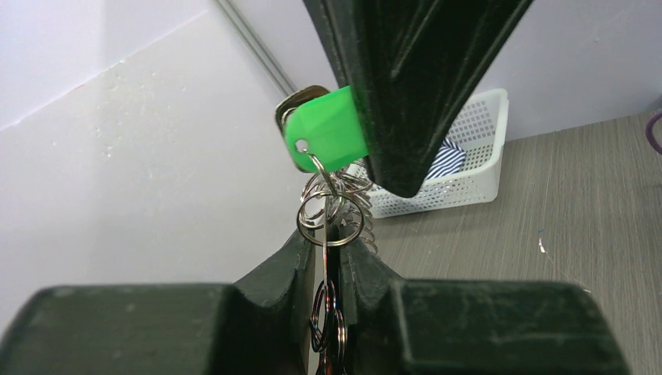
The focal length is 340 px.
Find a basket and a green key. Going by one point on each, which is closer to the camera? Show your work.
Basket: at (468, 187), depth ~ 59.0 cm
Green key: at (322, 128), depth ~ 10.0 cm
Comparison: 10.0 < 59.0
Closer to the camera: green key
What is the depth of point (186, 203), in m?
0.722
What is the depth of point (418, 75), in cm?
9.8
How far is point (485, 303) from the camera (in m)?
0.033
